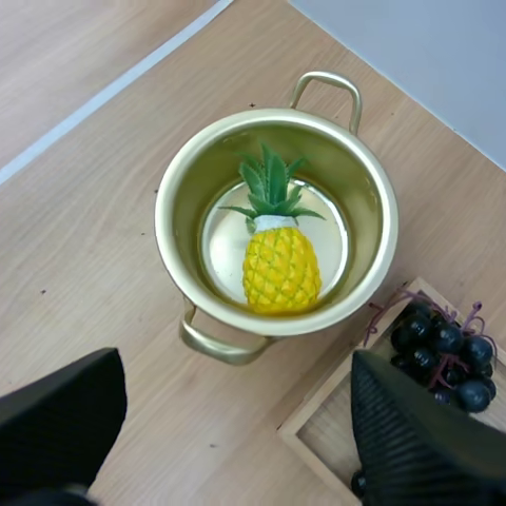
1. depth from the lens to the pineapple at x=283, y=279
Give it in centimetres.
27.9 cm
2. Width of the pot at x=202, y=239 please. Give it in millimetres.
162 mm
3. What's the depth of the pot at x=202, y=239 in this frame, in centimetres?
33.4 cm
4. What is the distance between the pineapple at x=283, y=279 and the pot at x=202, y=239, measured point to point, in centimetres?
9.1 cm
